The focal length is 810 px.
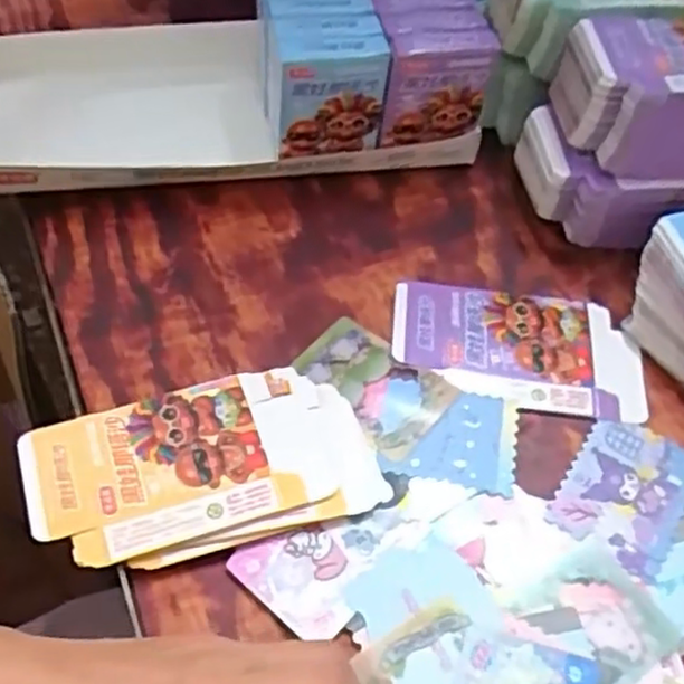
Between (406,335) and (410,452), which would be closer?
(410,452)

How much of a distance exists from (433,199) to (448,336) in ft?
0.38

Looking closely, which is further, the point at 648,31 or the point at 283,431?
the point at 648,31

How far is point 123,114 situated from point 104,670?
0.45m

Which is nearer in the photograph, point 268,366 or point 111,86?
point 268,366

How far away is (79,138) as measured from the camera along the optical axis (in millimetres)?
634

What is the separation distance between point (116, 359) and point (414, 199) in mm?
229

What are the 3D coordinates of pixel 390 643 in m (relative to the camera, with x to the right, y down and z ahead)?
(0.023, 0.143, 0.382)

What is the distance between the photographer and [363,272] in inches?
20.50

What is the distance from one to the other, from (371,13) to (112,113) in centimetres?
22.1

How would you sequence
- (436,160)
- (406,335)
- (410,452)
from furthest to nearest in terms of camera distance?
1. (436,160)
2. (406,335)
3. (410,452)

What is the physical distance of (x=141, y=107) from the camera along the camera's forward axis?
2.031ft

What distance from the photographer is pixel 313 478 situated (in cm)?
41.7

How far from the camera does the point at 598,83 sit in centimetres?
48.5

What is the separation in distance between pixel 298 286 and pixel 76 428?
0.16 metres

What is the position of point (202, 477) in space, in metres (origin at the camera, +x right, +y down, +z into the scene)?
(-0.071, 0.069, 0.413)

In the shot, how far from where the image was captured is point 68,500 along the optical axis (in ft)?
1.31

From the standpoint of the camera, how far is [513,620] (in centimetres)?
38.9

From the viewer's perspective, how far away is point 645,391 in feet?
1.58

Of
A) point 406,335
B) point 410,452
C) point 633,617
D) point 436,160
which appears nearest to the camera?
point 633,617

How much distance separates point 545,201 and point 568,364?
0.370 ft

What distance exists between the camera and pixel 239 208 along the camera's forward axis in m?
0.55

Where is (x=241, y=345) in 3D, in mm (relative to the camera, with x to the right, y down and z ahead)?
(-60, 2, 484)
